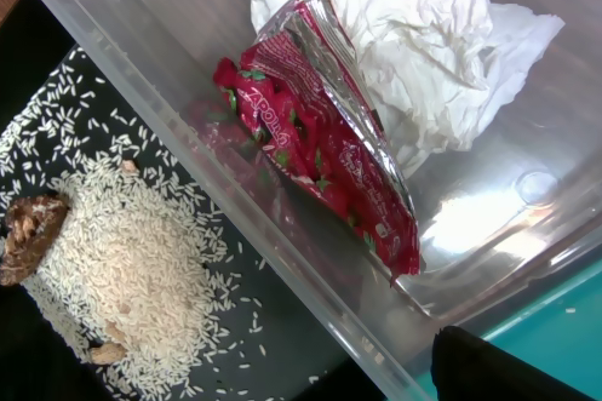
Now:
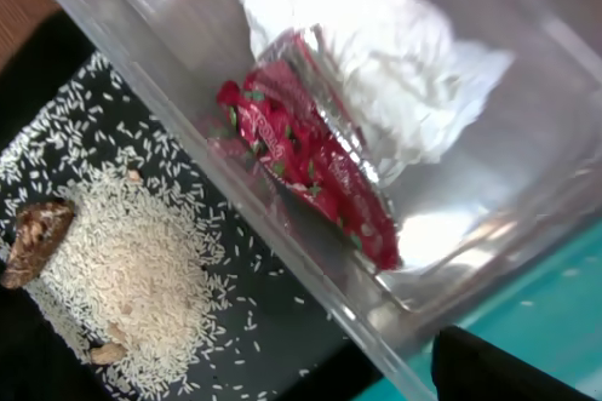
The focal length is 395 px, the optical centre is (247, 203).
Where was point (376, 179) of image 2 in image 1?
[393, 171]
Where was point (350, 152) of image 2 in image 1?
[364, 139]
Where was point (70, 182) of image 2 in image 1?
[64, 173]
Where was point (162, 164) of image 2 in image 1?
[159, 153]
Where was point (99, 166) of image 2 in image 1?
[93, 156]
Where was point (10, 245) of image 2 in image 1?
[5, 240]
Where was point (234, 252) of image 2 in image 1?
[237, 249]
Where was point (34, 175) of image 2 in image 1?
[27, 166]
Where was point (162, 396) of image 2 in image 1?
[164, 399]
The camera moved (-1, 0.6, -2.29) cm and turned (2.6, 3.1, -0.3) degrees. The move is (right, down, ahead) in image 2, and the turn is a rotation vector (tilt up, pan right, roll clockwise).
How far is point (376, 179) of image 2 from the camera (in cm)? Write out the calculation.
In image 1: (393, 171)
Lens distortion: small
Without the rotation = (393, 171) rotated by (-2.6, -3.1, 0.3) degrees = (369, 190)
Disparity in y = 190 - 179 = 11 px
Pixels from centre = 190 - 203 = -13 px
Depth = (focal length * move down - pixels from centre * move ahead) / disparity = (395 * 0.6 - (-13) * (-2.29)) / 11 = (237 - 29.77) / 11 = 207.23 / 11 = 18.8 cm
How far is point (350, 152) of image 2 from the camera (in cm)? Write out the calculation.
In image 1: (364, 139)
Lens distortion: small
Without the rotation = (364, 139) rotated by (-2.6, -3.1, 0.3) degrees = (341, 159)
Disparity in x = 341 - 350 = -9 px, too small to triangulate
Estimated depth ~ 18.7 cm
